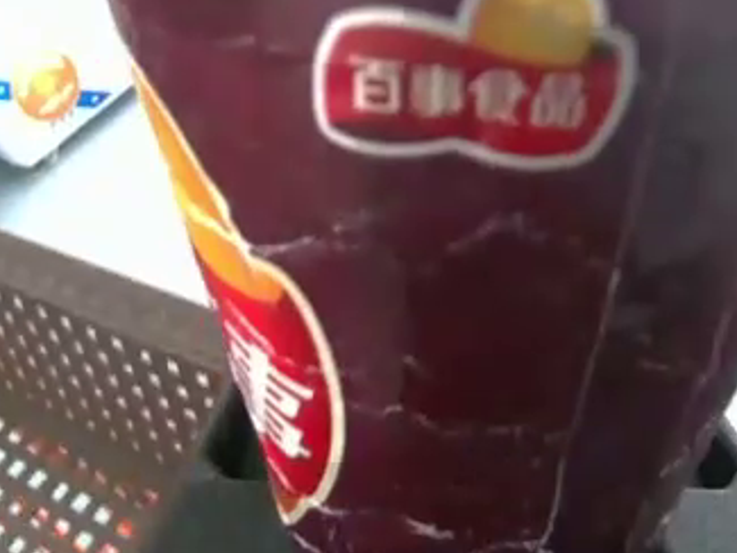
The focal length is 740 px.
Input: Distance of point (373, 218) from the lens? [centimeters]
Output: 4.8
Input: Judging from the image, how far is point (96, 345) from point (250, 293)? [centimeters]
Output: 21.5
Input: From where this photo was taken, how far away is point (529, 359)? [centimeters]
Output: 5.3
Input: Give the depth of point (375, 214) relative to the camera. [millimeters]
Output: 47
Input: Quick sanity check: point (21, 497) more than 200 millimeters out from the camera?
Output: yes
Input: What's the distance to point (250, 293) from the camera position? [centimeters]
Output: 5.6
